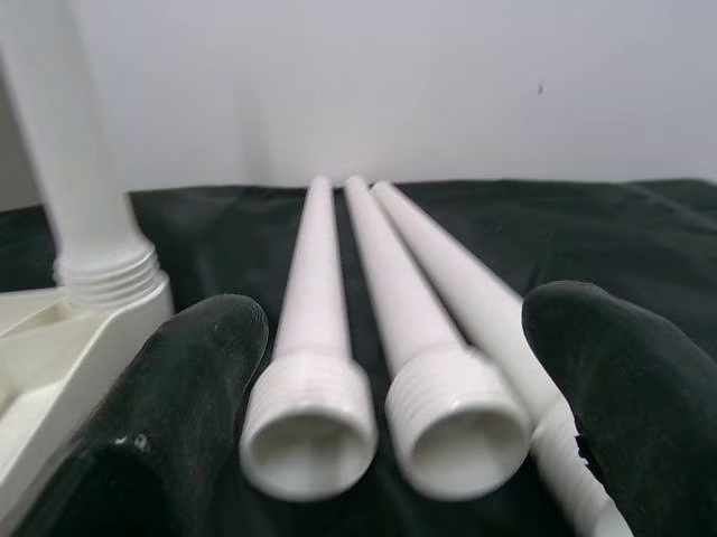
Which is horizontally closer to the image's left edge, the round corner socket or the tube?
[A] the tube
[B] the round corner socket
B

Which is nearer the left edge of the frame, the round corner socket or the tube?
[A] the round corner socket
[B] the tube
A

